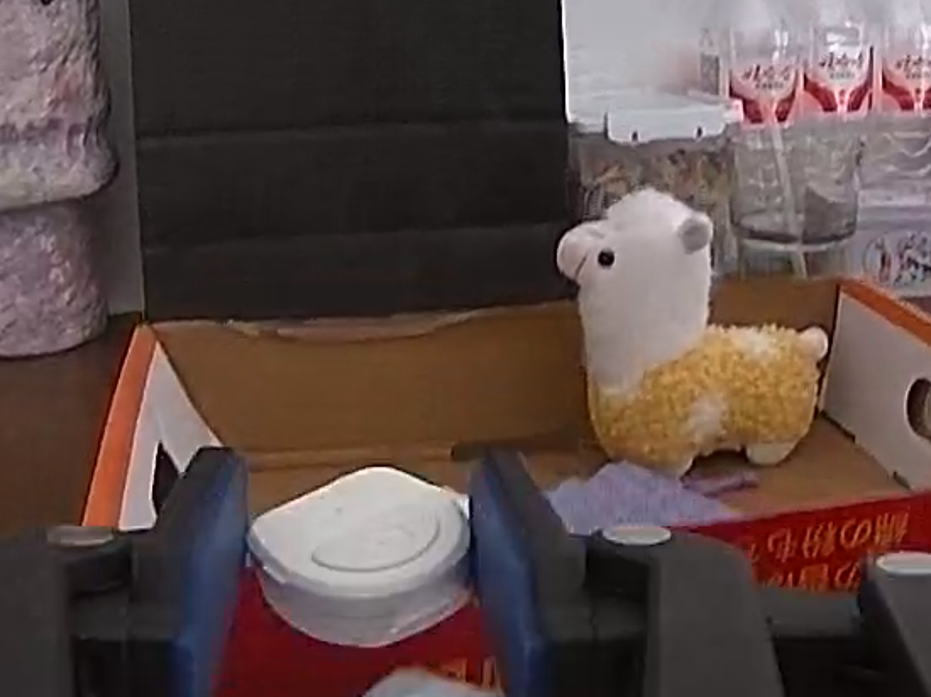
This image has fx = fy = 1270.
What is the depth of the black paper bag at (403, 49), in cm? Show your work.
Physical size ≈ 25.3 cm
Edges: (129, 61), (562, 43)
Size in the image = √((562 − 129)² + (61 − 43)²) = 433 px
Distance from the camera = focal length × physical size / size in the image = 1270 × 25.3 / 433 = 74.2 cm
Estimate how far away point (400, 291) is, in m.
0.750
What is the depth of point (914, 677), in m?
0.077
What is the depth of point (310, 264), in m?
0.742
